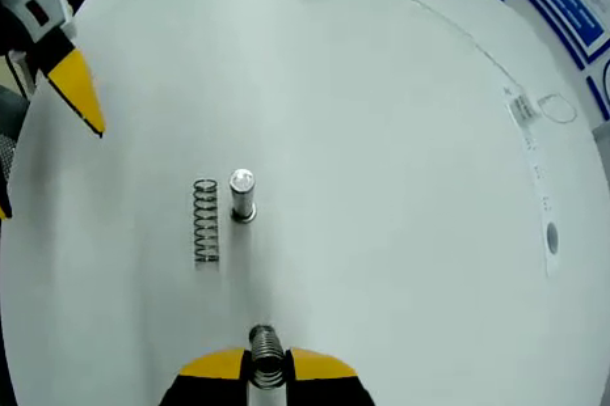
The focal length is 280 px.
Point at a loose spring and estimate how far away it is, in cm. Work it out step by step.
Pixel: (205, 220)
Edge pixels: (205, 180), (205, 263)
Size in pixels = 263 - 180 = 83 px
Physical size ≈ 5.6 cm
Distance from the camera = focal length · physical size / size in pixels = 280 · 5.6 / 83 = 18.9 cm
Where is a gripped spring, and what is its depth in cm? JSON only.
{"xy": [264, 355], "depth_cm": 11.1}
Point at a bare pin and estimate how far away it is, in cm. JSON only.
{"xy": [244, 195], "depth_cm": 12.7}
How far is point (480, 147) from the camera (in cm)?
21.6
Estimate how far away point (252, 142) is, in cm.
19.2
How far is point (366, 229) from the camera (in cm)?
18.4
